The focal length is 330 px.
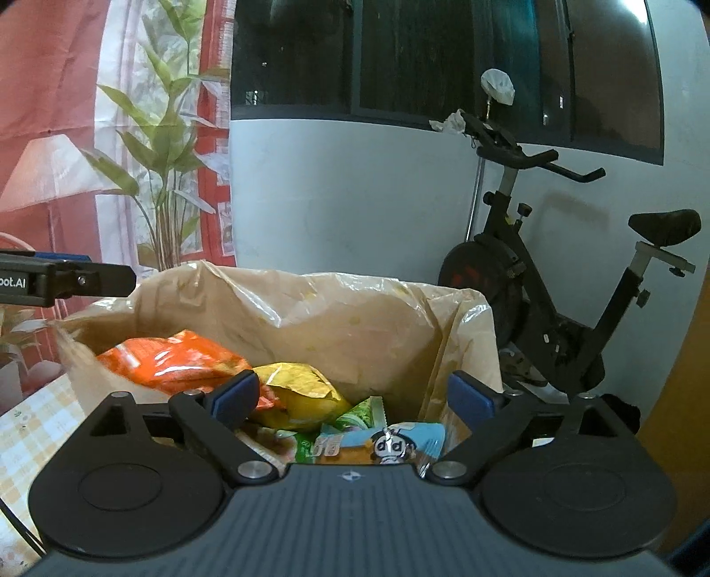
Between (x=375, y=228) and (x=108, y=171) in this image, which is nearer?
(x=108, y=171)

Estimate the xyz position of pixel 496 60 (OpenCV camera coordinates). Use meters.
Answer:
(0.776, -1.254, 1.326)

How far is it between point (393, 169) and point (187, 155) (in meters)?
0.861

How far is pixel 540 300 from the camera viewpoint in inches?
39.39

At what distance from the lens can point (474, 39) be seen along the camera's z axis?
4.253 feet

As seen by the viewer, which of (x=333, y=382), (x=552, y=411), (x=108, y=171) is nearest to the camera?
(x=552, y=411)

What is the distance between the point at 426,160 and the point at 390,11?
80.6cm

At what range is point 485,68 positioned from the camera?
1337mm

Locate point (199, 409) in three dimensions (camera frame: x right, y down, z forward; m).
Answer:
(-0.041, 0.031, 0.078)

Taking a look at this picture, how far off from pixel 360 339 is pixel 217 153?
2.246 feet

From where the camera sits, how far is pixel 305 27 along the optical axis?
3.481 ft

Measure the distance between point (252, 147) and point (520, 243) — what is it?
99.3 centimetres

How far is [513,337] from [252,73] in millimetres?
1463

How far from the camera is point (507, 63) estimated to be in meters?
1.292

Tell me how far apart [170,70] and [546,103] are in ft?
4.993

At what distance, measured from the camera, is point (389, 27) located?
1.180 m

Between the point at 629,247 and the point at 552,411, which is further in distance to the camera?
the point at 629,247

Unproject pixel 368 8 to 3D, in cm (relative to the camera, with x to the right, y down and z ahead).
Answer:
(7.7, -131.3, 110.3)

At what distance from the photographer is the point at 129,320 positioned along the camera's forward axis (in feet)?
0.789

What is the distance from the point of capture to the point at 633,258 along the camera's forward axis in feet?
2.161

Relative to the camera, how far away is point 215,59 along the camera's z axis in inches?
24.47

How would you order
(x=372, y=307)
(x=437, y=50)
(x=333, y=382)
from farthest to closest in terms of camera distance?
(x=437, y=50) → (x=333, y=382) → (x=372, y=307)

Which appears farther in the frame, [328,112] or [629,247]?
[328,112]
